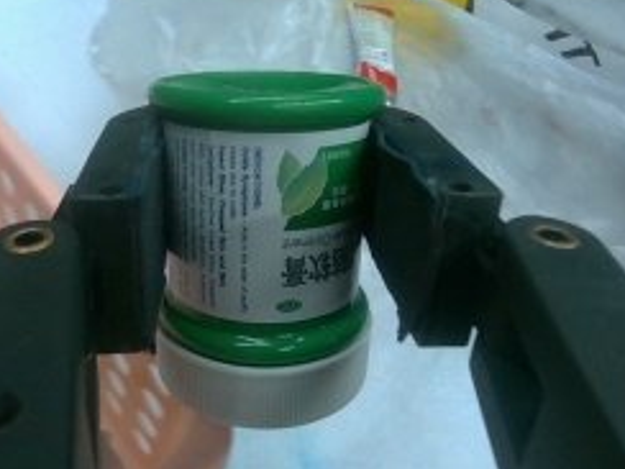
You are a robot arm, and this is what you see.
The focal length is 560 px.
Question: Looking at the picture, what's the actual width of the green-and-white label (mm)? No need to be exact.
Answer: 32

